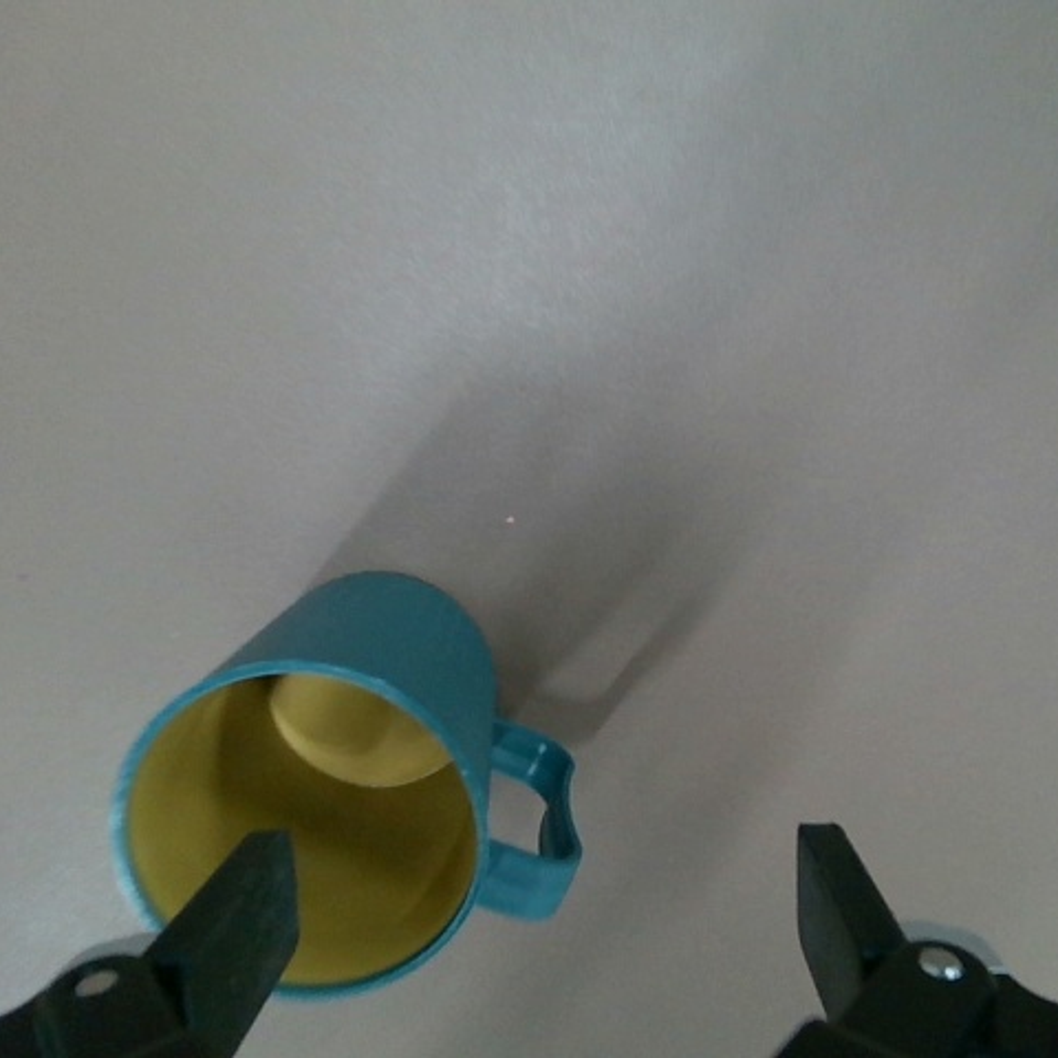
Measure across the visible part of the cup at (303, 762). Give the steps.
Physical size: about 8.4 cm
Edge pixels: (228, 659), (437, 948)
Apparent size = sqrt((437 - 228)^2 + (948 - 659)^2) = 357 px
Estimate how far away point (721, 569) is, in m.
0.28
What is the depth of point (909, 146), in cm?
25.9
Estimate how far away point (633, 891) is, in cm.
30.3
